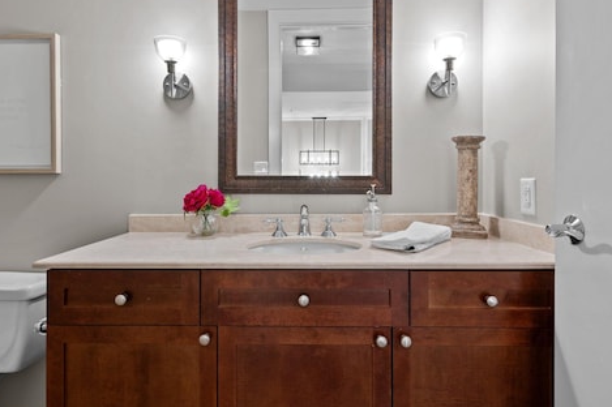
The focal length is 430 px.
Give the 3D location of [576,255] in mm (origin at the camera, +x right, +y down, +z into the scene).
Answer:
(590, 111, 963)

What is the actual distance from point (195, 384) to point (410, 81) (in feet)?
4.56

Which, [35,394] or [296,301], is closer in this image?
[296,301]

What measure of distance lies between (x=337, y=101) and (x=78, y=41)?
1.13 metres

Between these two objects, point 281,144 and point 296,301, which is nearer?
point 296,301

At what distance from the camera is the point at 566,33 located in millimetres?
961

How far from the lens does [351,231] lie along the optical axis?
1.83 m

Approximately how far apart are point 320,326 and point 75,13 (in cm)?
163

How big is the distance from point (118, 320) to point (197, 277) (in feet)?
0.85

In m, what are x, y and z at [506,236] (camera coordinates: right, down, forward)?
(0.74, 0.12, 1.61)

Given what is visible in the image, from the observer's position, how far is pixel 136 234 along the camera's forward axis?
1.80 meters

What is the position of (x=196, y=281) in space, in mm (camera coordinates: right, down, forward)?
(-313, 219, 1246)

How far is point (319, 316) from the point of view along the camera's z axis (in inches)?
49.1

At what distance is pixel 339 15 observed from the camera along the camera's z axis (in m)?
1.78

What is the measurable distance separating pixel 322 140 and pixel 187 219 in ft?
2.17

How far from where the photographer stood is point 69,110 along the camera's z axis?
1809 mm

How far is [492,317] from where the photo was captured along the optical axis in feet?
4.07

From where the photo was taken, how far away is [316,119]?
1.80m

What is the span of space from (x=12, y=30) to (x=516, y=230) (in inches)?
85.4

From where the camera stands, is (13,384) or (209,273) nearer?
(209,273)

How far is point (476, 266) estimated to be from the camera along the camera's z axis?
1238mm
